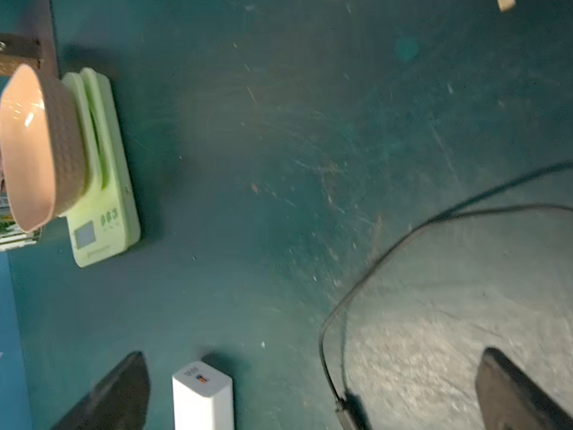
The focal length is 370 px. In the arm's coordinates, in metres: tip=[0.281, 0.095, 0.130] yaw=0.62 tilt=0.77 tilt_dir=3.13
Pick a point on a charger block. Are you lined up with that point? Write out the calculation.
Charger block: at (204, 411)
Going straight down, the gripper lands at: (452, 267)
Offset right in the picture ~ -0.179 m
Offset up in the picture ~ -0.134 m
Picture right, in the arm's axes = (cos(yaw), sin(yaw)) = (cos(0.62), sin(0.62)) = (0.814, 0.581)
Picture up, in the arm's axes = (-sin(yaw), cos(yaw)) = (-0.581, 0.814)
Move = offset right * picture right + offset up * picture up = -0.179 * (0.814, 0.581) + (-0.134) * (-0.581, 0.814) = (-0.068, -0.213) m
Target = tip + move = (0.281, 0.095) + (-0.068, -0.213) = (0.213, -0.118) m
Distance to move = sqrt((-0.068)**2 + (-0.213)**2) = 0.224 m
Lined up (within 0.02 m)? 0.224 >= 0.02, so no
